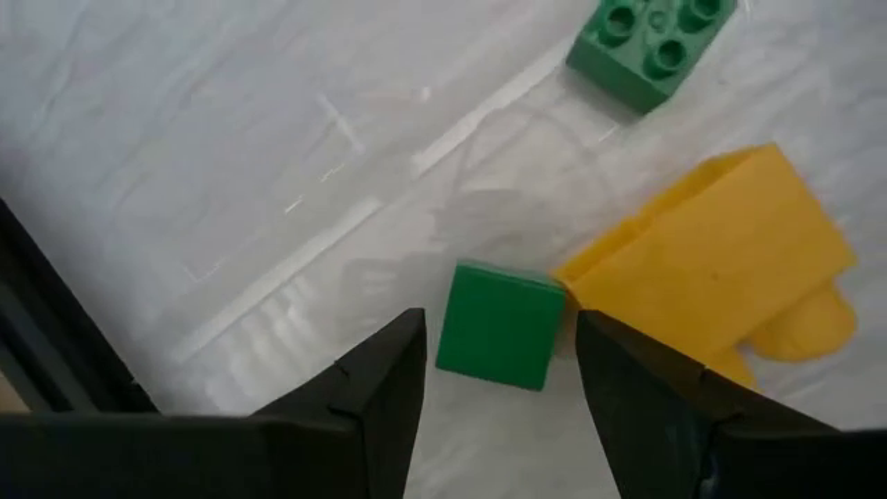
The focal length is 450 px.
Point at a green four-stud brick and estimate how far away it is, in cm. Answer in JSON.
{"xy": [649, 42], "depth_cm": 12.3}
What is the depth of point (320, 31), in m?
0.152
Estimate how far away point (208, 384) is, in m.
0.161
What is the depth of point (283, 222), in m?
0.156
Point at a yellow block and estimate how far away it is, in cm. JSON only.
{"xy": [721, 264], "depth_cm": 11.0}
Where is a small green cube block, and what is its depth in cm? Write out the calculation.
Position in the image: (502, 327)
Endpoints: (445, 312), (554, 339)
Size in pixels = √((554 − 445)² + (339 − 312)²) = 112 px
Real size ≈ 3.0 cm
Distance = focal length × real size / size in pixels = 450 × 3.0 / 112 = 12.1 cm
